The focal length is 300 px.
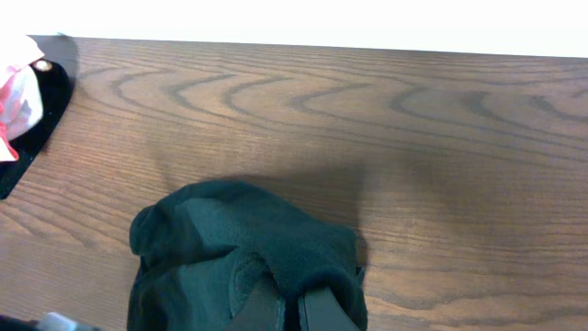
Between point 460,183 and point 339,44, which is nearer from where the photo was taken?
point 460,183

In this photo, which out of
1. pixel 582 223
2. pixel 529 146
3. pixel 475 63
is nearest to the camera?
pixel 582 223

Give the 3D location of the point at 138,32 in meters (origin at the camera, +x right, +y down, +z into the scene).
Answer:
(-0.265, -0.227, 0.513)

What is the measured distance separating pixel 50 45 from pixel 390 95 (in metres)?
0.622

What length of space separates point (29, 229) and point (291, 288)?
0.505 m

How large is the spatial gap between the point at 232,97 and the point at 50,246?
12.62 inches

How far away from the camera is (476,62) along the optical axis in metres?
0.400

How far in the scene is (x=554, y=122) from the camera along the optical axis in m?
0.353

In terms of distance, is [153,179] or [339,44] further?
[339,44]

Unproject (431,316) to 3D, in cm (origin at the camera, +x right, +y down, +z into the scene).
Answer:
(14.2, 15.5, 29.9)

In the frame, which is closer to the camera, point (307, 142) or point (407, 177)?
point (407, 177)

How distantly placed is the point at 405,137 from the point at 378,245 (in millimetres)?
139

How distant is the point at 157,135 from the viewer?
43.9cm

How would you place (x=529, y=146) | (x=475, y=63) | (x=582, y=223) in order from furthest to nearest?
(x=475, y=63), (x=529, y=146), (x=582, y=223)

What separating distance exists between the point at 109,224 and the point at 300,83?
32.7 cm

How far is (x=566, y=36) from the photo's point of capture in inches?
14.08

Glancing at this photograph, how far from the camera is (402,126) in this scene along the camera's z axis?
38.3 centimetres

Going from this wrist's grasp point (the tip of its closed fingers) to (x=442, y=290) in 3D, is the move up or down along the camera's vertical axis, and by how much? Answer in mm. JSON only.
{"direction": "down", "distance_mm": 96}

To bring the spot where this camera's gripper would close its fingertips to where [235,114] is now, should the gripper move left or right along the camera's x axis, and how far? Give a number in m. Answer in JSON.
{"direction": "left", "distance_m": 0.080}

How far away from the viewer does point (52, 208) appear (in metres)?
0.420

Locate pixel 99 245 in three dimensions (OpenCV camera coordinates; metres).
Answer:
(-0.250, 0.107, 0.387)

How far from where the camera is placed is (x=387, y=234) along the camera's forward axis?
1.102ft

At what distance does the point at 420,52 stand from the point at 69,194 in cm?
54.1

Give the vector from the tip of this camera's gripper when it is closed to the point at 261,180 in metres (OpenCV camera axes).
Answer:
(-0.038, -0.013, 0.291)

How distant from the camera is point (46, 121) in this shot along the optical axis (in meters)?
0.467

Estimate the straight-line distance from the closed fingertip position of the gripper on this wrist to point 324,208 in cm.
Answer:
26.8

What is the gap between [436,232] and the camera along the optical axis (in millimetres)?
328
